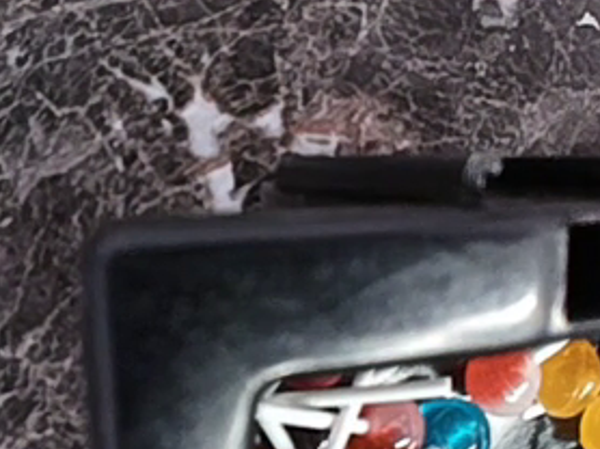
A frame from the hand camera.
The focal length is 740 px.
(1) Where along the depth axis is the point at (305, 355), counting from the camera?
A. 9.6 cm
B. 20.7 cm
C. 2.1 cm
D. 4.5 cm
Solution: D.
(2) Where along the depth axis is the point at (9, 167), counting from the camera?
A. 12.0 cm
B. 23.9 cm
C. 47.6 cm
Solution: A.
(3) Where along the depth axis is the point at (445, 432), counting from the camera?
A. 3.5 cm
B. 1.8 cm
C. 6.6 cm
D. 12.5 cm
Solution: D.
